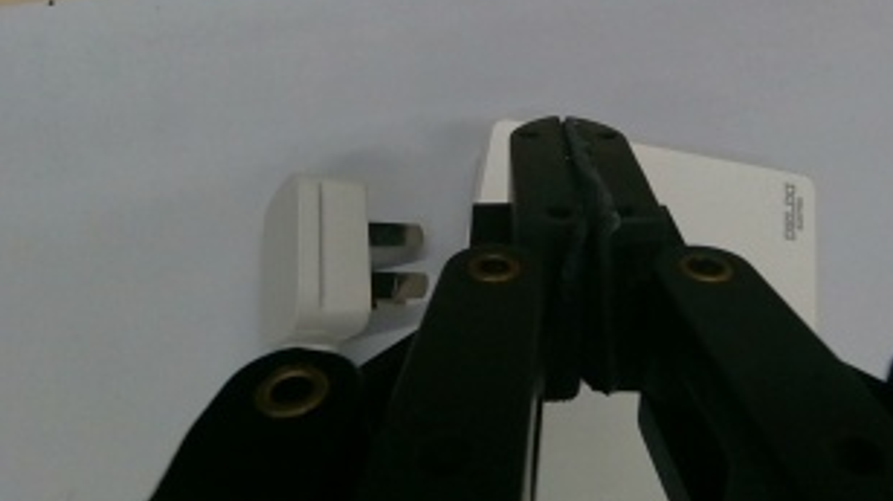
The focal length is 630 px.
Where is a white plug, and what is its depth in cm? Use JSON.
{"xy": [326, 291], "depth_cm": 13.0}
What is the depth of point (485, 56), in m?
0.19
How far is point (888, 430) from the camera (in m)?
0.05
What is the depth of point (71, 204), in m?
0.16
